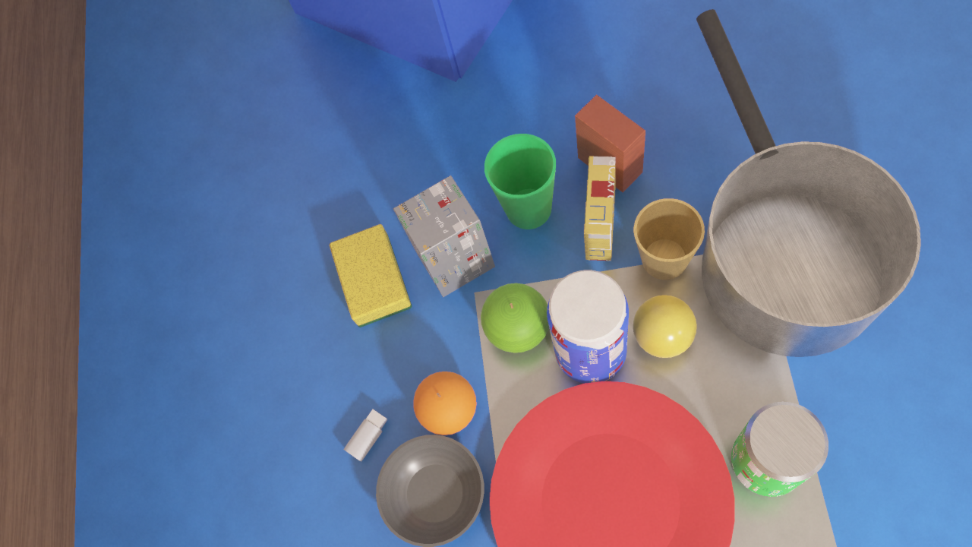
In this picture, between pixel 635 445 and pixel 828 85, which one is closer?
pixel 635 445

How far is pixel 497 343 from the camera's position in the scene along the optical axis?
3.088 ft

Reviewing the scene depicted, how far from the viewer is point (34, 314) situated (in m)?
0.98

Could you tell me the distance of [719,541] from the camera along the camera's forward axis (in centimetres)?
86.3

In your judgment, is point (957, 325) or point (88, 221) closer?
point (957, 325)

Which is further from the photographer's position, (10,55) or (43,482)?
(10,55)

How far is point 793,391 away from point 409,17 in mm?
606

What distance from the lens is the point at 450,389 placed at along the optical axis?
0.91 metres

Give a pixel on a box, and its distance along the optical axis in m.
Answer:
(610, 140), 0.952 m

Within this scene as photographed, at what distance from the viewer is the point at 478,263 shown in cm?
99.0

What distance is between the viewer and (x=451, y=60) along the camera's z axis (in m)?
1.08

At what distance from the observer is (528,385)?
3.170ft

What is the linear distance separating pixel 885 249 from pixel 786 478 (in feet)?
0.98

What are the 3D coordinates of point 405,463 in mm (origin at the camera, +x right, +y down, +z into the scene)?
(-87, 203, 938)

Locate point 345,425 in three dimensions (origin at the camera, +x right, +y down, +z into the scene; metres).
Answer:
(-0.156, 0.169, 0.978)

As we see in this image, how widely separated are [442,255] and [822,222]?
0.43 metres

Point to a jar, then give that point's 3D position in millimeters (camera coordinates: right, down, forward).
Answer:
[588, 326], at (96, 49, 821)

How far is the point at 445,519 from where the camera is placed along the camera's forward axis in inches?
36.30

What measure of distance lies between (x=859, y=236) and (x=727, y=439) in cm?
27.5
